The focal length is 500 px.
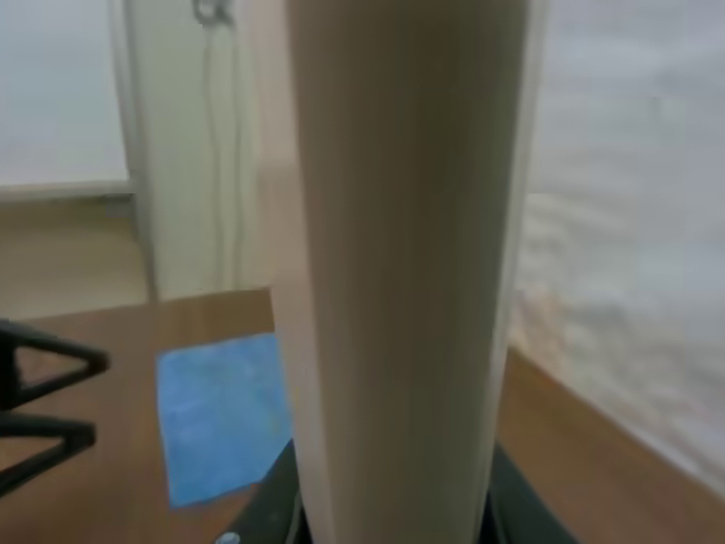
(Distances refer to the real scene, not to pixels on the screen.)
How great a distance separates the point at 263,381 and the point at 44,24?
1.07 metres

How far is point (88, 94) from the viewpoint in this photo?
126.2 centimetres

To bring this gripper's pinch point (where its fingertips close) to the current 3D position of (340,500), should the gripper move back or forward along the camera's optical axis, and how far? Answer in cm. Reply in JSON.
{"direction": "back", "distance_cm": 3.5}

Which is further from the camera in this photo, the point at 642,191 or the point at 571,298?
the point at 571,298

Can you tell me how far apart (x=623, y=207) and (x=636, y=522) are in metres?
0.33

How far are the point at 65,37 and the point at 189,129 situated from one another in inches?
12.94

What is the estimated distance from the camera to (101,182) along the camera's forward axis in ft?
4.40

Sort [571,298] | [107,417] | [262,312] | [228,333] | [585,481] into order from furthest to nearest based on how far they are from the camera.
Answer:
1. [262,312]
2. [228,333]
3. [571,298]
4. [107,417]
5. [585,481]

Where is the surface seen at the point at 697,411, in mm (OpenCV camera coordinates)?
(346, 145, 488)

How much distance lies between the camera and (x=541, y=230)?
0.68 m

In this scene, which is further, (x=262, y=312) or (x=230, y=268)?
(x=230, y=268)

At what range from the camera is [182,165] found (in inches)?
54.95

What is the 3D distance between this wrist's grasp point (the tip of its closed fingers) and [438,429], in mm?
42

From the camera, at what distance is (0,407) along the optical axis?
366 mm

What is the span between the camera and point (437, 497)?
62 millimetres

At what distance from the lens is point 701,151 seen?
465 millimetres

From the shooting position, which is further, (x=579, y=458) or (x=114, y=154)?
(x=114, y=154)

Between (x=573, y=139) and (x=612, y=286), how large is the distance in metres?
0.19

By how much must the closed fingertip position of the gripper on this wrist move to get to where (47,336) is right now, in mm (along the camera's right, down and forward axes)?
(-236, 16, 276)

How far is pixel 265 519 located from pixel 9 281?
5.205ft

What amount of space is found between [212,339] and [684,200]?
2.150 feet

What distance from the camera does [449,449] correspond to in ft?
0.20

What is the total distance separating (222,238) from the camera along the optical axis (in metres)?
1.51

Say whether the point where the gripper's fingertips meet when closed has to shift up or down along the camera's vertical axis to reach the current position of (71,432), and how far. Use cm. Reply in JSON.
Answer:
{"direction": "down", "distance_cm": 6.1}

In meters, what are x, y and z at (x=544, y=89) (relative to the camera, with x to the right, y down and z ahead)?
(0.243, -0.243, 0.647)

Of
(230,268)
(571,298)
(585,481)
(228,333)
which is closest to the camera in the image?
(585,481)

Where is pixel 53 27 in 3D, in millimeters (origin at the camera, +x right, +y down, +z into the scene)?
(-715, -567, 1192)
